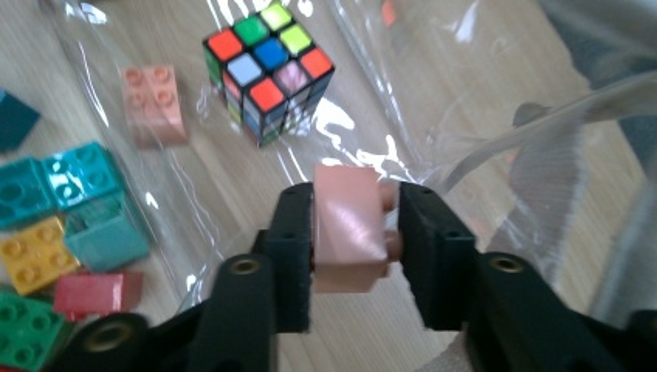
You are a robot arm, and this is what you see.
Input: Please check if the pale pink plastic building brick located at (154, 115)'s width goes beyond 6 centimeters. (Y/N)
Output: N
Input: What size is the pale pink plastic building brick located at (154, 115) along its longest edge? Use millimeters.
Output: 48 millimeters end to end.
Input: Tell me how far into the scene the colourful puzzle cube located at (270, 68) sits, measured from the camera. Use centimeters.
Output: The depth is 19.1 centimeters.
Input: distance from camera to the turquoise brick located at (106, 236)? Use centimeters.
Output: Looks like 18.3 centimeters.
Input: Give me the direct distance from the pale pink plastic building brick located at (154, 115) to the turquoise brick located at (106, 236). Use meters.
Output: approx 0.077 meters
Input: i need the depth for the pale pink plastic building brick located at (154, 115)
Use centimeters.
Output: It's about 20.9 centimeters away.
